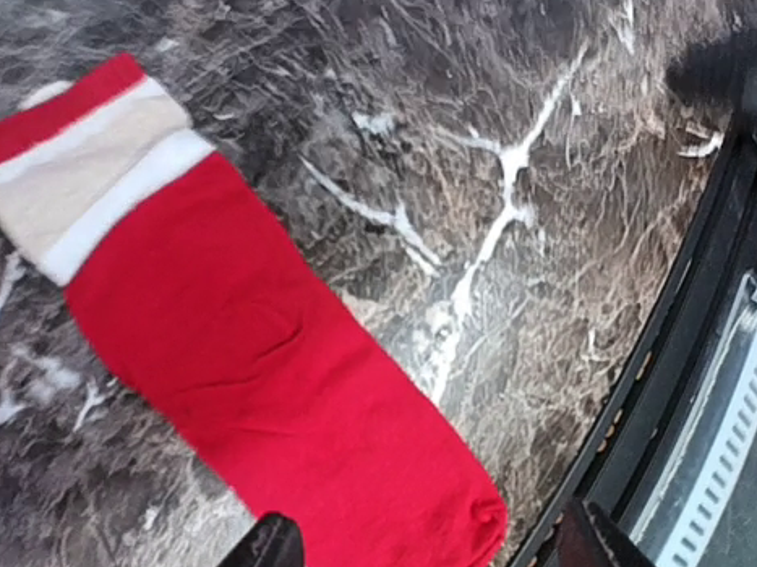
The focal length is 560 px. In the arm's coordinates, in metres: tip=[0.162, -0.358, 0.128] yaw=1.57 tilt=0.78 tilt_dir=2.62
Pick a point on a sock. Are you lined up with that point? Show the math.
Sock: at (193, 295)
Going straight down, the gripper lands at: (294, 454)
Error right in the picture ≈ -0.038 m
Error up in the picture ≈ 0.055 m
Picture right, in the arm's axes = (cos(yaw), sin(yaw)) = (cos(1.57), sin(1.57)) = (0.001, 1.000)
Picture up, in the arm's axes = (-sin(yaw), cos(yaw)) = (-1.000, 0.001)
Move = error right × picture right + error up × picture up = -0.038 × (0.001, 1.000) + 0.055 × (-1.000, 0.001) = (-0.055, -0.038) m
Target = tip + move = (0.162, -0.358) + (-0.055, -0.038) = (0.107, -0.396) m
Distance to move = √((-0.055)² + (-0.038)²) = 0.067 m
Lined up (within 0.02 m)? 0.067 ≥ 0.02, so no
